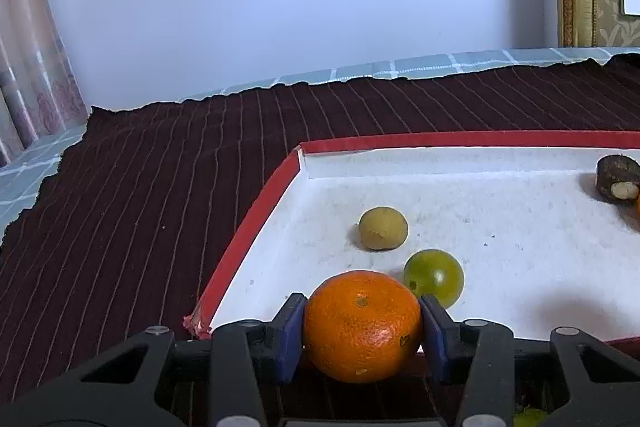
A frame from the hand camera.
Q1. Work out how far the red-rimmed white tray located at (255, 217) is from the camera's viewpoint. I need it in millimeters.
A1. 271 millimeters

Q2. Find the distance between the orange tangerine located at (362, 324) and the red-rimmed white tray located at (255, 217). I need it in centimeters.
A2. 16.5 centimeters

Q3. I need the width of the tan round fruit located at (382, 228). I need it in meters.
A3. 0.032 meters

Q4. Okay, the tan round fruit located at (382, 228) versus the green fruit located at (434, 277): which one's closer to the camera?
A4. the green fruit

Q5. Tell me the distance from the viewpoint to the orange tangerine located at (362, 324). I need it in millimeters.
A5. 125 millimeters

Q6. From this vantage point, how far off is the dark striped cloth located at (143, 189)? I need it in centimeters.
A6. 39.4 centimeters

